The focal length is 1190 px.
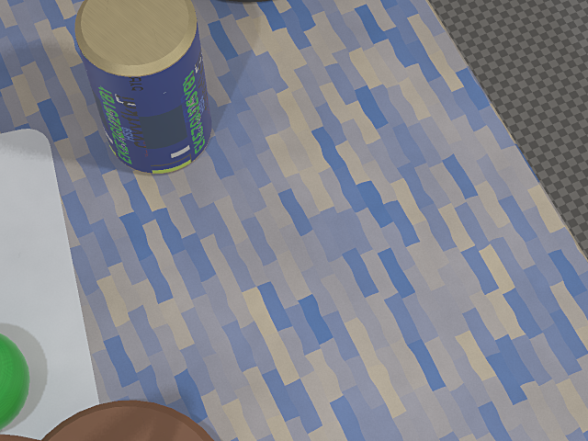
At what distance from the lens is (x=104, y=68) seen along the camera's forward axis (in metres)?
0.637

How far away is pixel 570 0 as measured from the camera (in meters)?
1.534

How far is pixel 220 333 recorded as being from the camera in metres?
0.699

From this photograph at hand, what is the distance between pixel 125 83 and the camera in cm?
64.2

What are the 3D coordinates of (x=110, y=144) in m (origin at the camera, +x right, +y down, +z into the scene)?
(-0.113, -0.047, 0.737)

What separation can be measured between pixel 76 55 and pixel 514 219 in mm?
301

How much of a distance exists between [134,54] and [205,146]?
0.120 m

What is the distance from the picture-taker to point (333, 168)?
744 millimetres

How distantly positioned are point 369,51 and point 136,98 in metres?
0.188

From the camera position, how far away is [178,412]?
26.17 inches

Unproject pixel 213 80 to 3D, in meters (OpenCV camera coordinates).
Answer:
(-0.052, -0.090, 0.771)

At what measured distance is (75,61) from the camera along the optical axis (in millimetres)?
778

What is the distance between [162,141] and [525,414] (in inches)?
10.33

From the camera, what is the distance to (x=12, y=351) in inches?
25.54

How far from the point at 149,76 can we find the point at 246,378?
181mm

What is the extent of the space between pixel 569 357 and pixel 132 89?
29.2 centimetres

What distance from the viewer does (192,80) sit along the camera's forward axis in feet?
2.199

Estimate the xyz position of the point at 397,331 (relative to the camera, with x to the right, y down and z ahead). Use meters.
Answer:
(0.061, 0.065, 0.698)
